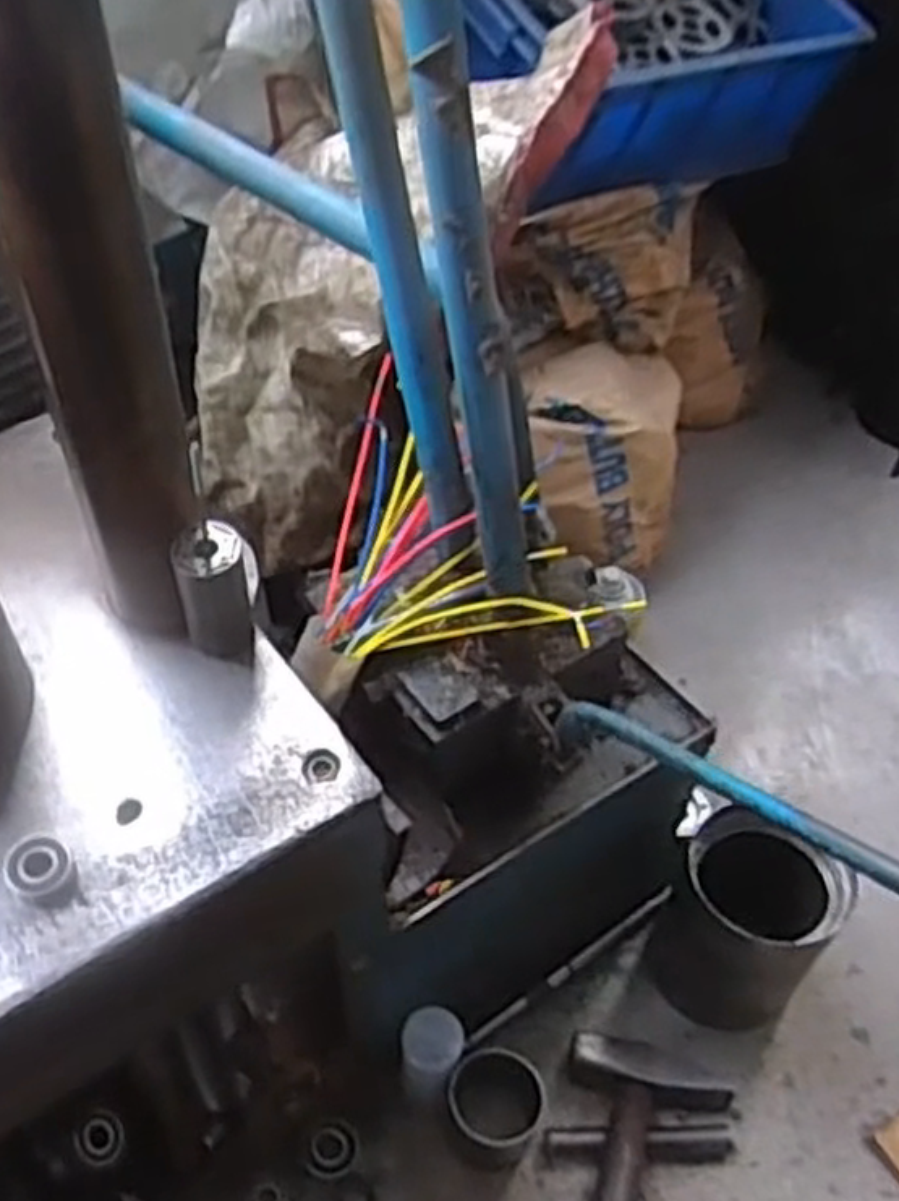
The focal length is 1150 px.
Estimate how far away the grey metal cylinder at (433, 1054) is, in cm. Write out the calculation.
Edge pixels: (432, 1005), (432, 1104)
Real size ≈ 7.6 cm
Size in pixels = 1104 - 1005 = 99 px
Depth = focal length * real size / size in pixels = 1150 * 7.6 / 99 = 88.3 cm
